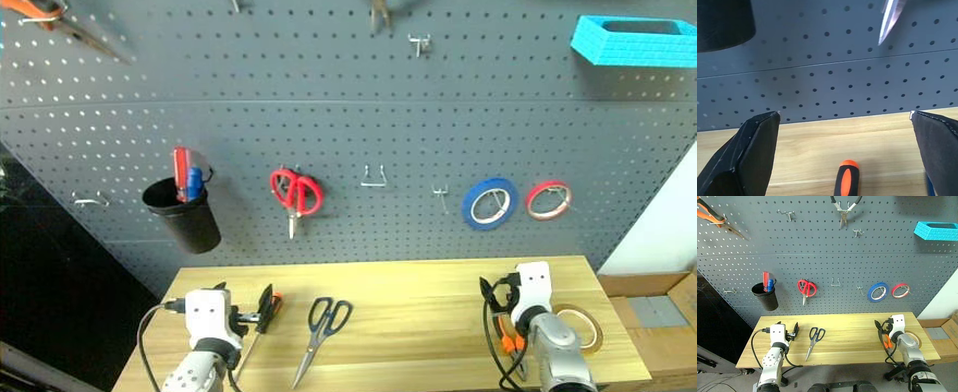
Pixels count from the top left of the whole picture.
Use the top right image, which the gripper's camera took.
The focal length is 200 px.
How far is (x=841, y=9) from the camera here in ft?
0.709

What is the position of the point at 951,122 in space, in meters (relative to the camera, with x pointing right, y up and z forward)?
(0.050, -0.010, 0.077)

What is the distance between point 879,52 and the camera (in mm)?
248

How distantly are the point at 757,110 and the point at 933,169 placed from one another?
0.276m

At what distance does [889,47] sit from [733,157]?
22.6cm

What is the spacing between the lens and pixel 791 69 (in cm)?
26.4

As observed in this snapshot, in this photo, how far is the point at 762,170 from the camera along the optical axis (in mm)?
77

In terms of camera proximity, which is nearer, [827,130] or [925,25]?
[925,25]

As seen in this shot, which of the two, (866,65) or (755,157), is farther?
(866,65)

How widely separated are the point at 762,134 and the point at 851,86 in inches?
8.67

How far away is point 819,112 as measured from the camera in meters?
0.315

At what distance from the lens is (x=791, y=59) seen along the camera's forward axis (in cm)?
25.4

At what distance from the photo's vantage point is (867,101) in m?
0.301

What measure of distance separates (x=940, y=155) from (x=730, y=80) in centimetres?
26.8

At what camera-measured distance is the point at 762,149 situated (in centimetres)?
7.7

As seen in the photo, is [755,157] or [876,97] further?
[876,97]

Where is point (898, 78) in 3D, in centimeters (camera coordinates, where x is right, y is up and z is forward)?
(9.9, 2.7, 27.4)
